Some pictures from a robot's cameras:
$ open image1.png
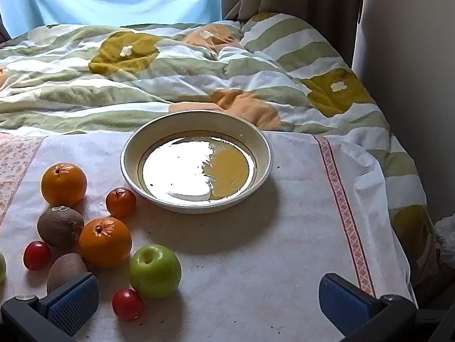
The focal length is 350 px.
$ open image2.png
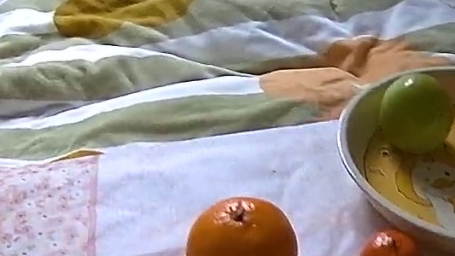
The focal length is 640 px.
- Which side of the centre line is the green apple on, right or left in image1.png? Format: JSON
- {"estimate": "left"}
